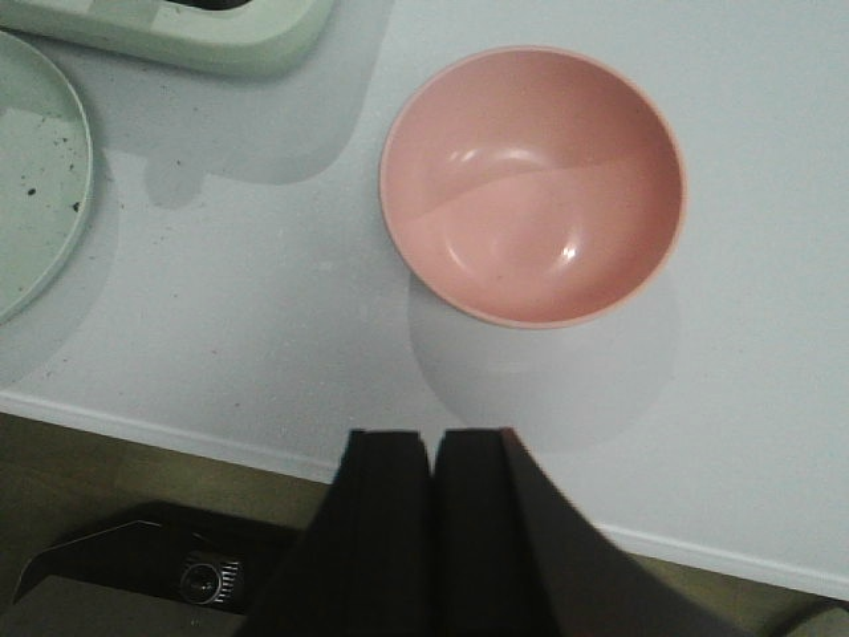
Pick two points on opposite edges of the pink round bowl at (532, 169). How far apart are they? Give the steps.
True size: about 13.5 cm
Edges: (380, 187), (683, 187)
Size in the image = 683 - 380 = 303 px
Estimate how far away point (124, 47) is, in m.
0.335
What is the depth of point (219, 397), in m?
0.318
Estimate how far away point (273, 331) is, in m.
0.328
